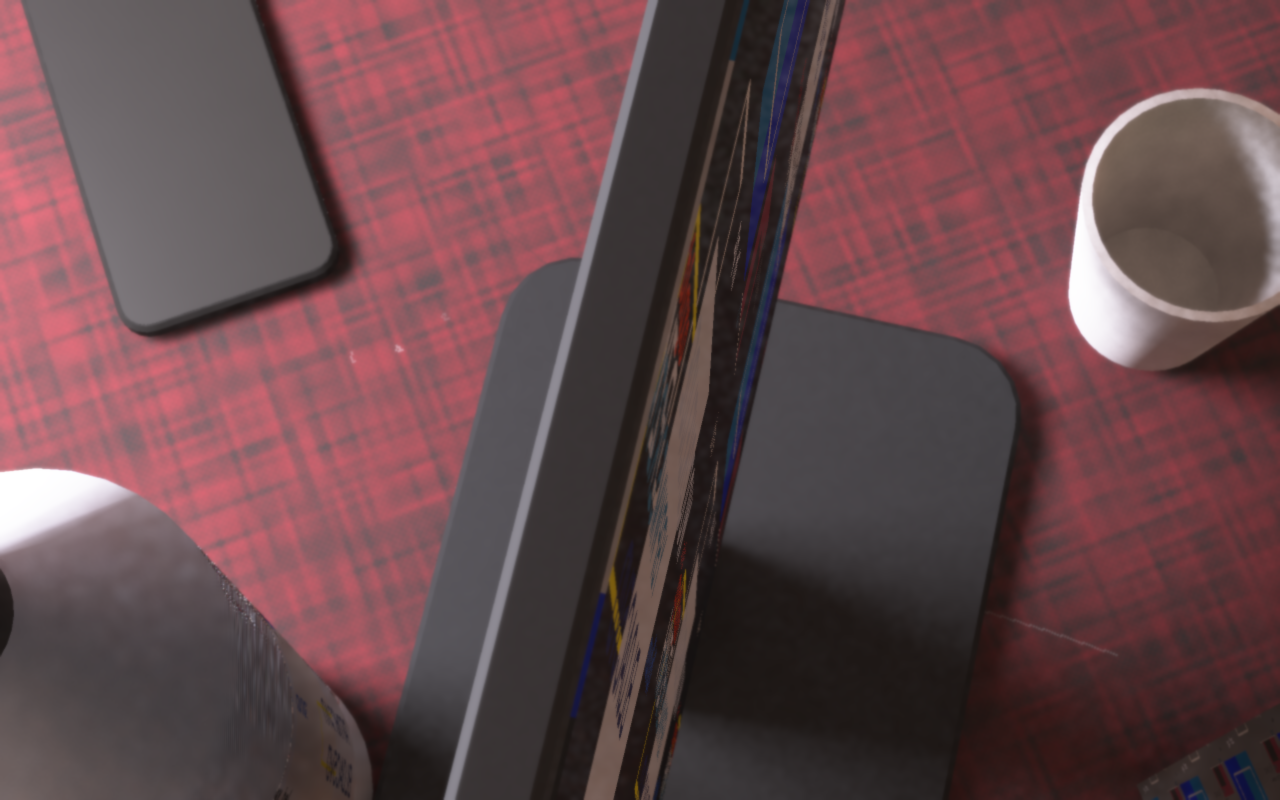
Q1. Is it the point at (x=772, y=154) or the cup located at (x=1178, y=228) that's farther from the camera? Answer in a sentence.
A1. That would be the cup located at (x=1178, y=228).

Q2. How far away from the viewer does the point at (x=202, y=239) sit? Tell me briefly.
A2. Roughly 74.1 cm from the viewpoint.

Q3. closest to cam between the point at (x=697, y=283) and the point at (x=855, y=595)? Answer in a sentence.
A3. The point at (x=697, y=283) is closer to the camera.

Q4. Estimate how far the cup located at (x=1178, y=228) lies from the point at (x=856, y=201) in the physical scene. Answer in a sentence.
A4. That's roughly 10.5 cm.

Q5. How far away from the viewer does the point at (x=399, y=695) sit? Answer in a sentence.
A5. That's 70.7 cm.

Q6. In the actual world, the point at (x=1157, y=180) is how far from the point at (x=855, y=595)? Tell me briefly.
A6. Roughly 16.2 cm.

